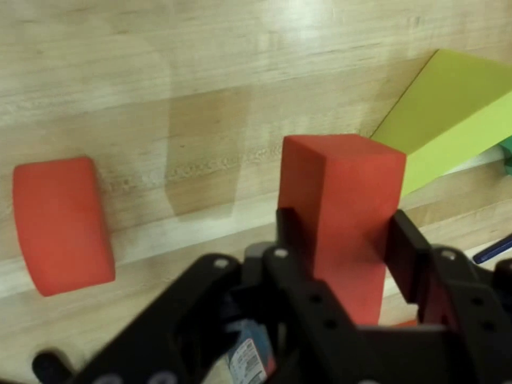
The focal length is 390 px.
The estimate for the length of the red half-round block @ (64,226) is 0.072 metres.
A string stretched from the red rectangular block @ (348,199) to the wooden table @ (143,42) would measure 0.132 metres.
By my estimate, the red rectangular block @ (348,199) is 0.145 metres from the camera.
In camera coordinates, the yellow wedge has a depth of 0.231 metres.
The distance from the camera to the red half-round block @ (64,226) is 0.196 metres.
